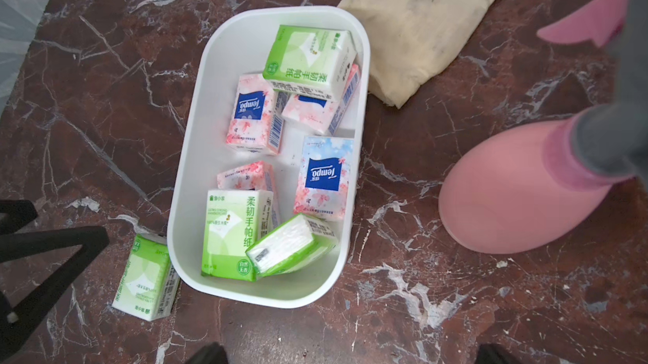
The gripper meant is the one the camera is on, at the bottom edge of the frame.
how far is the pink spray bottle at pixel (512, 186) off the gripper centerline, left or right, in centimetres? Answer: Right 8.4 cm.
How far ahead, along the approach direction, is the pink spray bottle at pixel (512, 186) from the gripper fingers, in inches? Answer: 2.6 in.
